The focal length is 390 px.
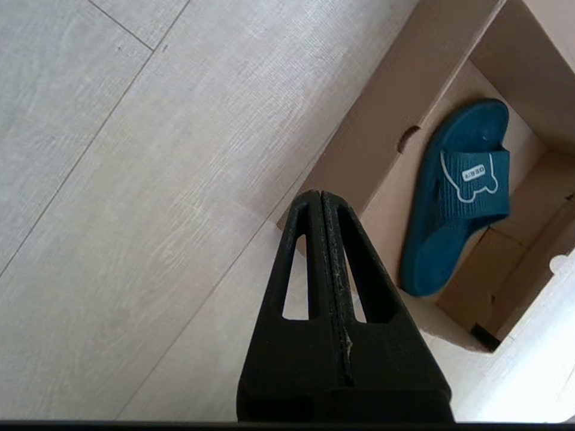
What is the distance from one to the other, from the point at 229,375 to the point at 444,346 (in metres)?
0.376

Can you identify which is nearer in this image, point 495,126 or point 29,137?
point 29,137

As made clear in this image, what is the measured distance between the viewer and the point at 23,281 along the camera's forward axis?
36.2cm

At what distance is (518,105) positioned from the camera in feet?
1.717

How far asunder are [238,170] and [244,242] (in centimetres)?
8.3

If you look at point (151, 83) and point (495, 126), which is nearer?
point (151, 83)

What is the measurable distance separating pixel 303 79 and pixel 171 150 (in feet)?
0.500

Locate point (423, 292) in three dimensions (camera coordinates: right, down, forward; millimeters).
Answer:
(190, 108, 548)

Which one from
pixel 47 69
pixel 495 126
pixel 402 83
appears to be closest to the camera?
pixel 47 69

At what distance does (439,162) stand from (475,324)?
234 mm

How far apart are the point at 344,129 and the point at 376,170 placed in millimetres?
84

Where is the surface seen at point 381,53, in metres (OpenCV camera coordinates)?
(0.102, -0.177, 0.426)

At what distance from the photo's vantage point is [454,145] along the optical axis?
0.483m

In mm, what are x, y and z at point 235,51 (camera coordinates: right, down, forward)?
(-50, -154, 366)

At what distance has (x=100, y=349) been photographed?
415mm

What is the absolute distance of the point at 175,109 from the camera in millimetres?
364

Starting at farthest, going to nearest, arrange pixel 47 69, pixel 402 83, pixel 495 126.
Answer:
1. pixel 495 126
2. pixel 402 83
3. pixel 47 69

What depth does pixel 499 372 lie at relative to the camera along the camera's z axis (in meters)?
0.745

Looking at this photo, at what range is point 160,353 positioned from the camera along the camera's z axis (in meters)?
0.446

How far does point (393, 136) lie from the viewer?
36.3 cm

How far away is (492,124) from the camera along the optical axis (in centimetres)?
49.4

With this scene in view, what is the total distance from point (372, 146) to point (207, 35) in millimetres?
184

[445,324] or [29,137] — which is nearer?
[29,137]
